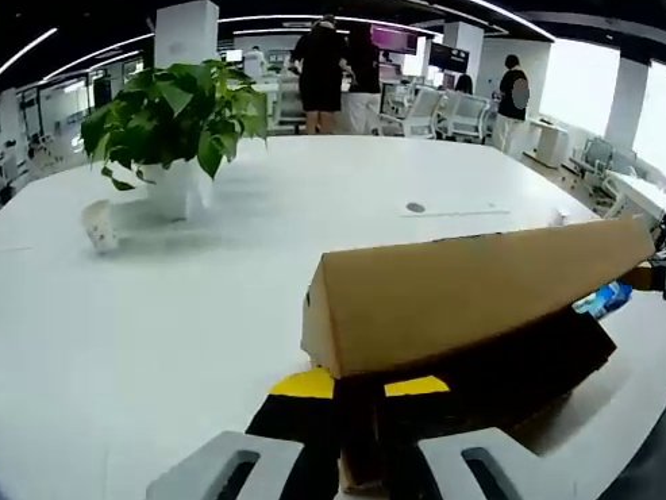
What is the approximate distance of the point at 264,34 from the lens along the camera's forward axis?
5.00 metres

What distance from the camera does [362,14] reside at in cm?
488.9

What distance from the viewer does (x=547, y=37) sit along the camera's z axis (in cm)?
319.7

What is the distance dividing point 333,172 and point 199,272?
0.44m

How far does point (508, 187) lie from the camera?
28.52 inches

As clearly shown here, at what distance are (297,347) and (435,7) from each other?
21.511 feet

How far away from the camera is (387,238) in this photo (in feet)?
1.58

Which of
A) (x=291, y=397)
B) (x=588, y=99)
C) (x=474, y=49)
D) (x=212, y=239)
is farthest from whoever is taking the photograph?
(x=474, y=49)

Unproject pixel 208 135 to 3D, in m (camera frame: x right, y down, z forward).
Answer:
(-0.192, -0.169, 0.379)

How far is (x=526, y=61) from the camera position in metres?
3.94

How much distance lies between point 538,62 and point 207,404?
666.2cm

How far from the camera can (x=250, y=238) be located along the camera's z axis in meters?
0.47

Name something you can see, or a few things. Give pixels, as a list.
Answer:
- potted plant (169, 120)
- white table (122, 337)

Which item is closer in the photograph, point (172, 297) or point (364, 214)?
point (172, 297)

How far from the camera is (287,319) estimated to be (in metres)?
0.34

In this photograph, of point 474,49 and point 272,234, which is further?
point 474,49

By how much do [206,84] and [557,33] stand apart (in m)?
6.48

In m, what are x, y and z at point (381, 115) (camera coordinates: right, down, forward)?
(0.485, -1.399, 2.713)
